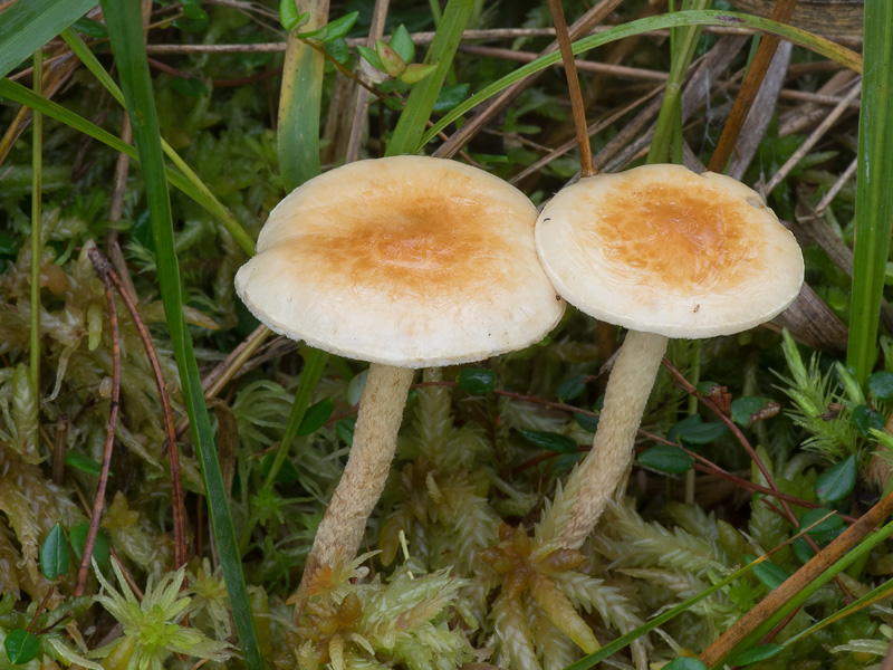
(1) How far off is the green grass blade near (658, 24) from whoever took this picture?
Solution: 6.8 inches.
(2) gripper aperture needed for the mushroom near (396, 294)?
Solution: 1.7 inches.
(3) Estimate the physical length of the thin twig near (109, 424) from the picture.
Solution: 2.2 inches.
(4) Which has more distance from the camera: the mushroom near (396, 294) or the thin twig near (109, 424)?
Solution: The thin twig.
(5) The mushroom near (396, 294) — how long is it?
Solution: 2.6 inches.
